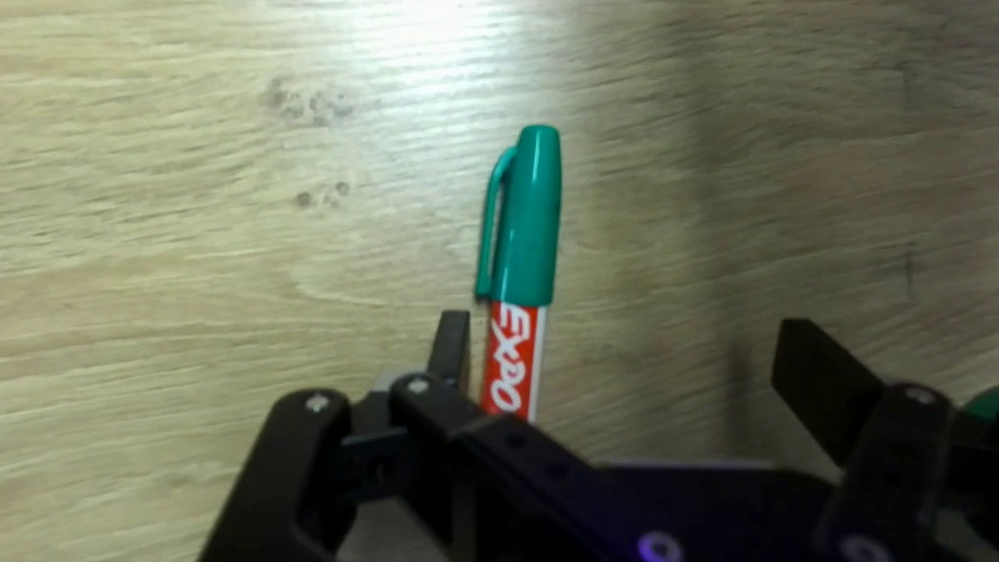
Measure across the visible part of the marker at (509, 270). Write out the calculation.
Real size: about 2.3 cm
Endpoints: (478, 267), (554, 275)
Size in the image = sqrt((554 - 478)^2 + (275 - 267)^2) = 76 px
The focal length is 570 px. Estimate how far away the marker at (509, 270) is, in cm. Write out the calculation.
Distance = focal length * real size / size in the image = 570 * 2.3 / 76 = 17.2 cm
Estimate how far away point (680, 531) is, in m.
0.073
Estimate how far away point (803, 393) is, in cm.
14.5
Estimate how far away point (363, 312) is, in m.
0.178
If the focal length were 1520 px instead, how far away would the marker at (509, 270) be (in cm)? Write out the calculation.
Distance = focal length * real size / size in the image = 1520 * 2.3 / 76 = 46.0 cm
